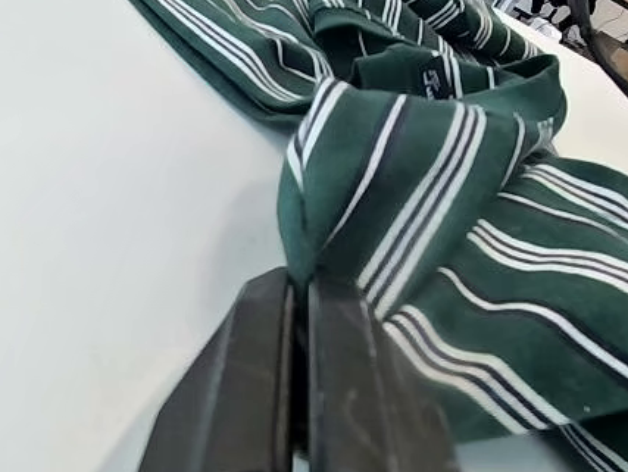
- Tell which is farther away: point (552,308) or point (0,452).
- point (552,308)
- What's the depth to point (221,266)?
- 0.121 metres
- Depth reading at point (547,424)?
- 0.096 metres
